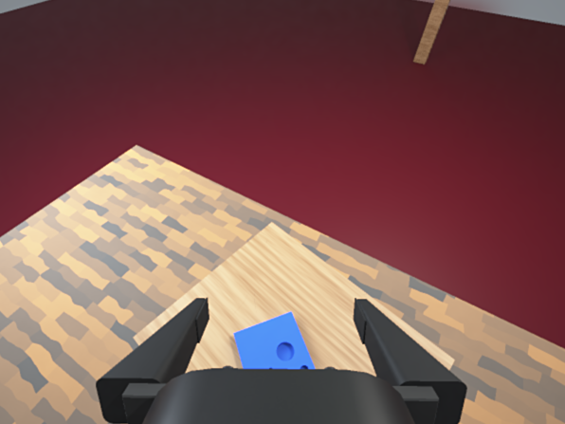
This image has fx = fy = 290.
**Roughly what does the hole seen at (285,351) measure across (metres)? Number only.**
0.03

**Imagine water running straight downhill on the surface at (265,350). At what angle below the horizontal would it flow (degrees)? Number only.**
0

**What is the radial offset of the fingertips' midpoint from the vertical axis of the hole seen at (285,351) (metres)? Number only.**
0.05

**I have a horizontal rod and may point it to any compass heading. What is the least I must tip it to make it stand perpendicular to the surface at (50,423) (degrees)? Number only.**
90

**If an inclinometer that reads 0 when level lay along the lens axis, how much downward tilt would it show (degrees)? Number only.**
50

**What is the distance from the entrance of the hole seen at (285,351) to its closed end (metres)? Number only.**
0.01

